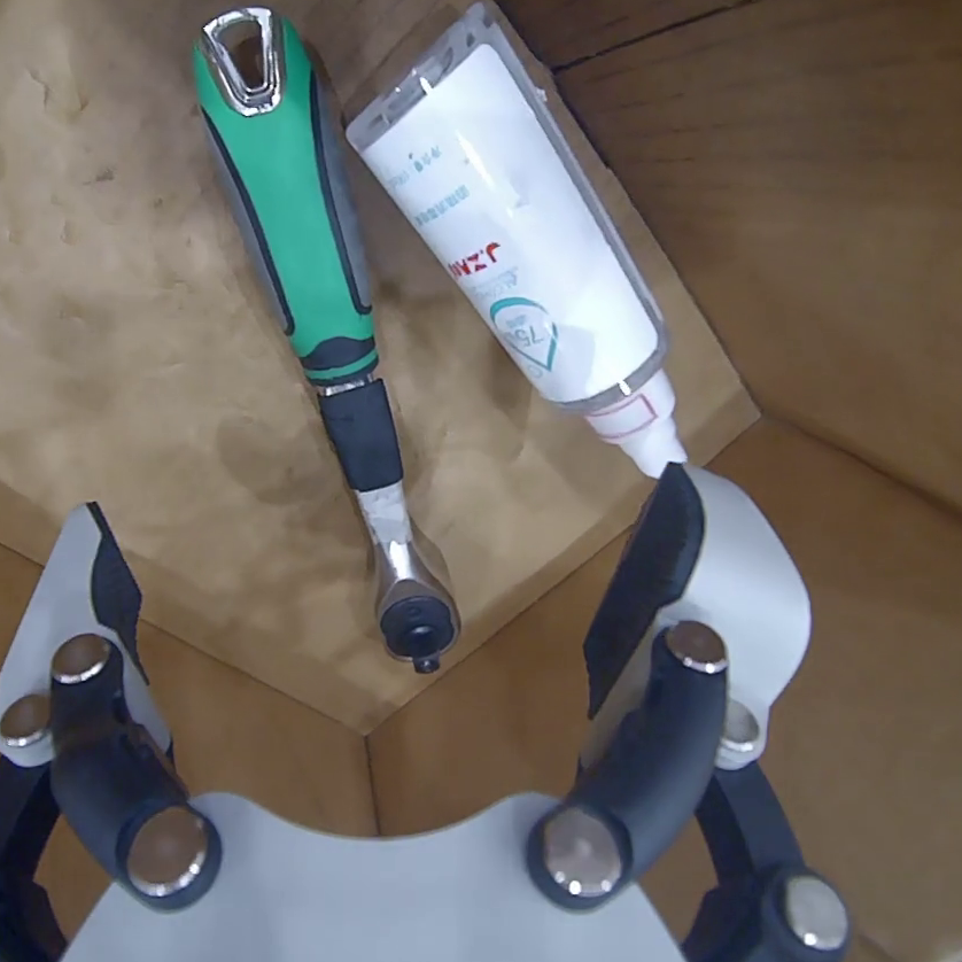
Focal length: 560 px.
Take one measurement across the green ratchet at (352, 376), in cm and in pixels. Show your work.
Real size ~ 19.2 cm
Endpoints: (235, 9), (442, 655)
Size in pixels = sqrt((442 - 235)**2 + (655 - 9)**2) = 678 px
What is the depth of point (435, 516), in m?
0.206
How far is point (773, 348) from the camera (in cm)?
16.3
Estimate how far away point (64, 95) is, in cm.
13.1
